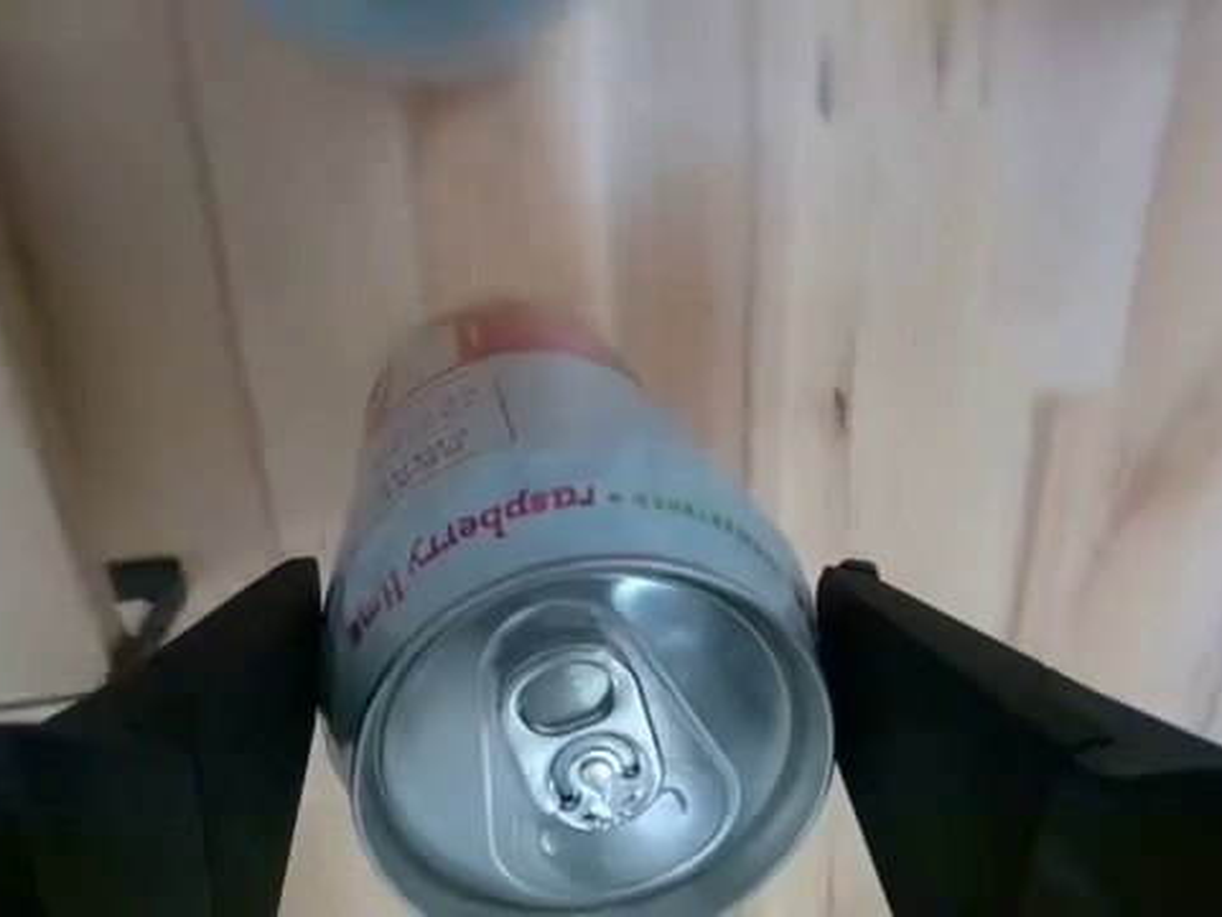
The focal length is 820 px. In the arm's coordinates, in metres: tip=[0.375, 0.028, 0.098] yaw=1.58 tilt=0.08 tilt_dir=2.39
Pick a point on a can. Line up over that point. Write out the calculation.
Can: at (576, 696)
Spot straight below the gripper: (580, 601)
Gap right in the picture ≈ -0.003 m
Gap up in the picture ≈ -0.002 m
Picture right, in the arm's axes = (cos(yaw), sin(yaw)) = (cos(1.58), sin(1.58)) = (-0.009, 1.000)
Picture up, in the arm's axes = (-sin(yaw), cos(yaw)) = (-1.000, -0.009)
Move = gap right × picture right + gap up × picture up = -0.003 × (-0.009, 1.000) + (-0.002) × (-1.000, -0.009) = (0.002, -0.003) m
Target = tip + move = (0.375, 0.028) + (0.002, -0.003) = (0.377, 0.025) m
Length of the move = √(0.002² + (-0.003)²) = 0.004 m
Lined up before moving (within 0.02 m)? 0.004 < 0.02, so yes
